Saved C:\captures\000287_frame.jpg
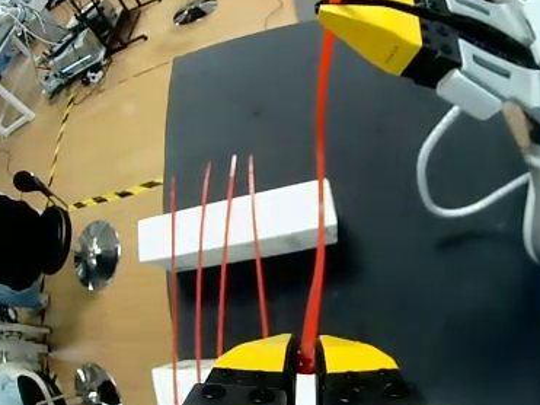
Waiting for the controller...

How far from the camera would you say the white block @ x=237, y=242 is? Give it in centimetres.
Around 38.8 cm
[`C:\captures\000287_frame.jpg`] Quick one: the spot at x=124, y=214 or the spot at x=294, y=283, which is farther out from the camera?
The spot at x=124, y=214
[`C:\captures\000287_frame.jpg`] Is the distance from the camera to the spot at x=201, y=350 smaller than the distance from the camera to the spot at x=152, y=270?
Yes
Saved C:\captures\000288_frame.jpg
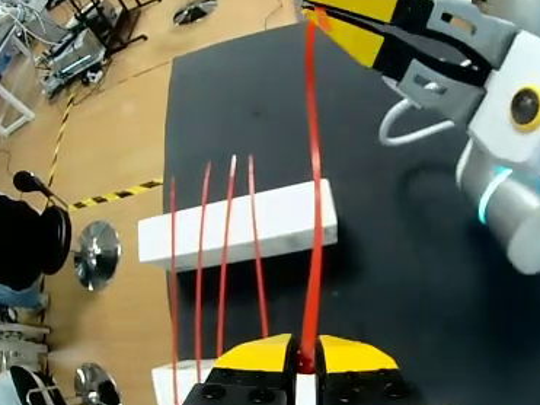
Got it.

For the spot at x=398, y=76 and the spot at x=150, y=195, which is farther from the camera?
The spot at x=150, y=195
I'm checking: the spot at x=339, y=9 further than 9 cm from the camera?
Yes
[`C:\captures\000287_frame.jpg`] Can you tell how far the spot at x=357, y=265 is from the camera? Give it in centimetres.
Around 45.0 cm
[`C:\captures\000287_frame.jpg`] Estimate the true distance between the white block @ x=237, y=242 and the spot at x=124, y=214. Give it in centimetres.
Around 138.6 cm
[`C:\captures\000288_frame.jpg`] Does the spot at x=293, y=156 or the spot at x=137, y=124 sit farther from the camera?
The spot at x=137, y=124
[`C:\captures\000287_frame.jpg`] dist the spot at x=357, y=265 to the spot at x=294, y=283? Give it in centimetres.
Around 10.0 cm
